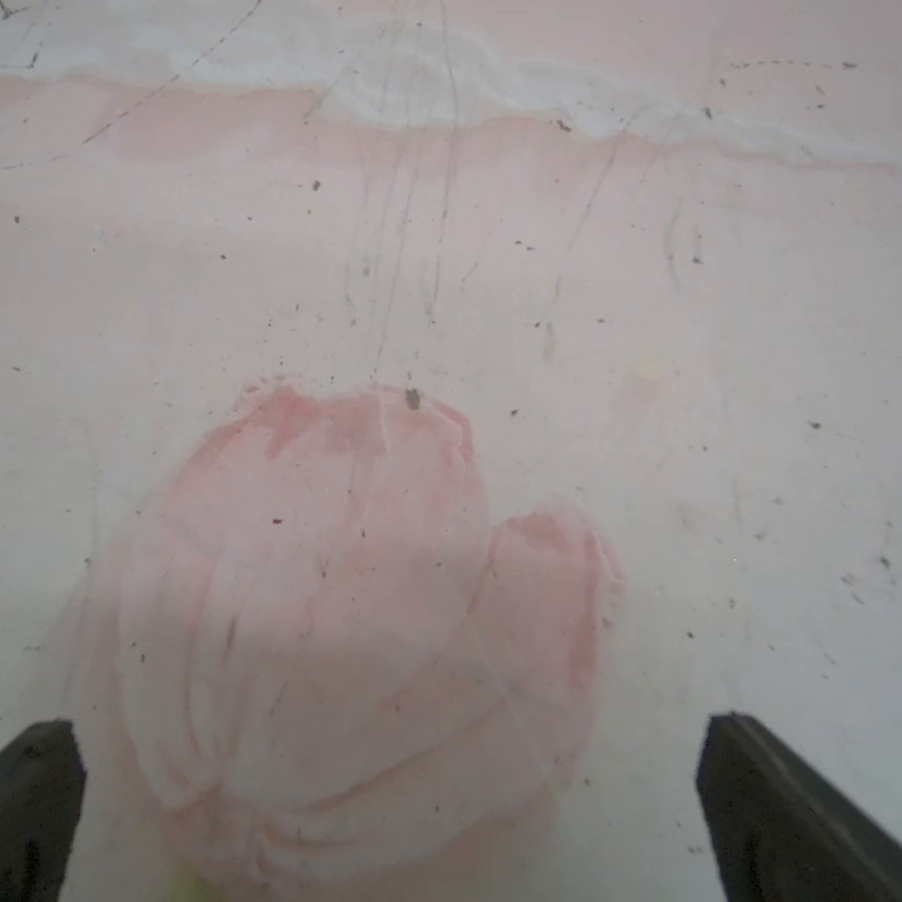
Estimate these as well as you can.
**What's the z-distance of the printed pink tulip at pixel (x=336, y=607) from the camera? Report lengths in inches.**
5.9 inches.

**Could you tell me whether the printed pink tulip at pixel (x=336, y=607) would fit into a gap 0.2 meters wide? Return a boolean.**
True

